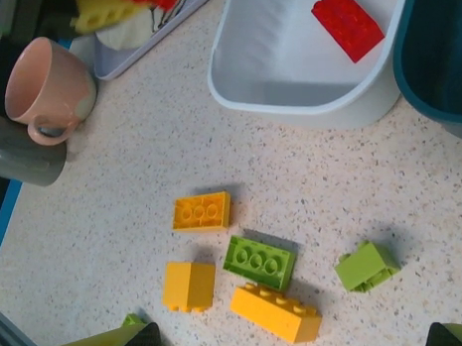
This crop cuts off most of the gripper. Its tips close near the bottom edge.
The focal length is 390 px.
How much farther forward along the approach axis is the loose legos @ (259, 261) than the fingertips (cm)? Estimated 20.1 cm.
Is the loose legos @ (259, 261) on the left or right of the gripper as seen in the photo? Should be left.
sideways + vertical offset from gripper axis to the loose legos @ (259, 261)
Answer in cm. Move the gripper 2.6 cm to the left and 11.9 cm down.
